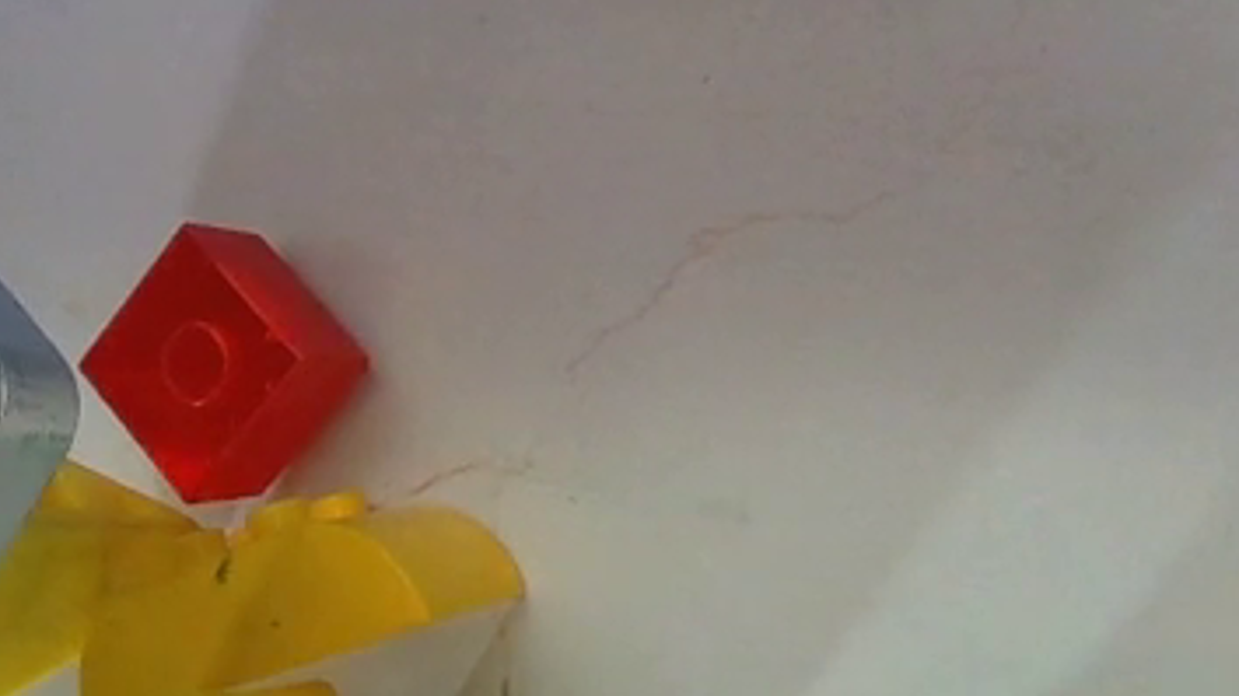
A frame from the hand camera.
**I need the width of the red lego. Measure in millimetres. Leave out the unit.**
36

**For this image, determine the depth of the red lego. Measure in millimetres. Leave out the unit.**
210

